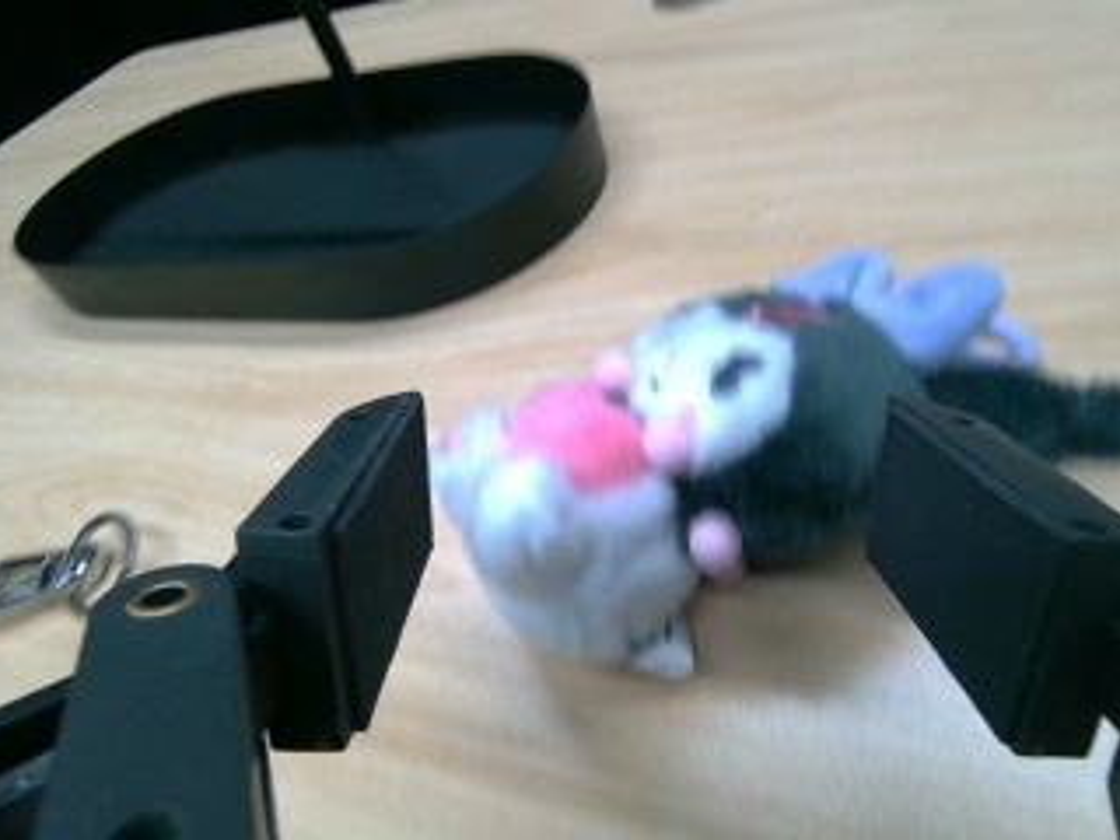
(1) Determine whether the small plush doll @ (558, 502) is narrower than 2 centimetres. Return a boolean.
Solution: False
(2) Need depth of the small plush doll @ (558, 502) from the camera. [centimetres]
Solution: 13.3
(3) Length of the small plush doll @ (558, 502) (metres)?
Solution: 0.059
